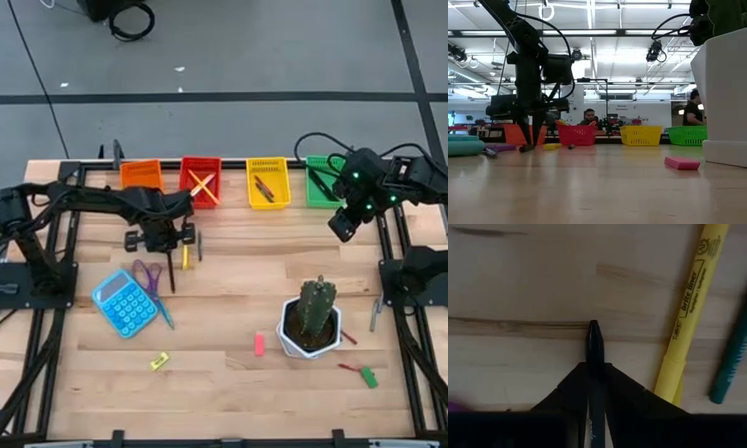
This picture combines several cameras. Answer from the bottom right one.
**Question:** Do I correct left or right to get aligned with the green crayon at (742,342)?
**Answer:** right

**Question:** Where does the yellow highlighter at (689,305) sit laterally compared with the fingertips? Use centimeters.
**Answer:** right by 4.6

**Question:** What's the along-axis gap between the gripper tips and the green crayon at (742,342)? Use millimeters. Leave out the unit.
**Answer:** 11

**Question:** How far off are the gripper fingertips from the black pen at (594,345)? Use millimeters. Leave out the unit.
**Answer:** 16

